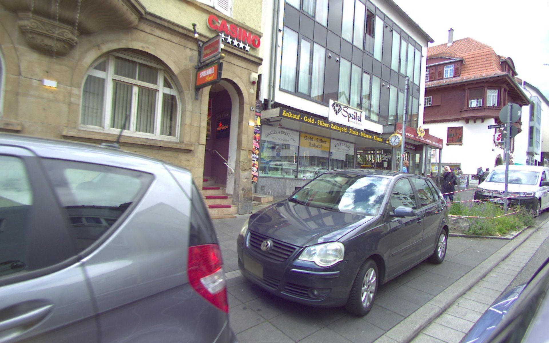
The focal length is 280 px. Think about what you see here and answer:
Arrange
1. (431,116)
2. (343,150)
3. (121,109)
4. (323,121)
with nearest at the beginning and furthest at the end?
(121,109)
(323,121)
(343,150)
(431,116)

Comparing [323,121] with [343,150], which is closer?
[323,121]

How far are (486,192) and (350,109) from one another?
638 centimetres

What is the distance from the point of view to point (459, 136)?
2699cm

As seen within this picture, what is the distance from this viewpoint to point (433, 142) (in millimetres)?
20450

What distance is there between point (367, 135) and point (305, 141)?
11.2 feet

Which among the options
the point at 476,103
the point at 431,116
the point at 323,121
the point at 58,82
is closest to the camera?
the point at 58,82

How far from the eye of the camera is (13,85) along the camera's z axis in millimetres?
4572

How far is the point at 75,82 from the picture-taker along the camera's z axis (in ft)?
16.8

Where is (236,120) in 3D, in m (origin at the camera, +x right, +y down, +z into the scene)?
(-0.94, -1.26, 7.81)

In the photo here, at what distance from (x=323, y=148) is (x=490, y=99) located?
20.9 m

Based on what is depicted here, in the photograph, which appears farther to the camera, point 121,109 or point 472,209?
point 472,209

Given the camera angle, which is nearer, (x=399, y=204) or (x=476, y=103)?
(x=399, y=204)

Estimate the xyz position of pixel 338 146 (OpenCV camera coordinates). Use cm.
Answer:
(363, -114, 1530)

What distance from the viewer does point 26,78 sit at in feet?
15.4

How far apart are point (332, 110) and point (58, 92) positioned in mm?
10275

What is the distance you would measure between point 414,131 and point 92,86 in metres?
18.0

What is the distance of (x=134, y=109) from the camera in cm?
645

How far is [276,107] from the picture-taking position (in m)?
10.7

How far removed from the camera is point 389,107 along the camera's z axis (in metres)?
17.9

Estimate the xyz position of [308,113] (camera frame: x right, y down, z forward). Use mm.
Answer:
(1757, -2475, 13331)

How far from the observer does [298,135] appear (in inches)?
521

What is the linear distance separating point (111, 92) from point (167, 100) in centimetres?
124
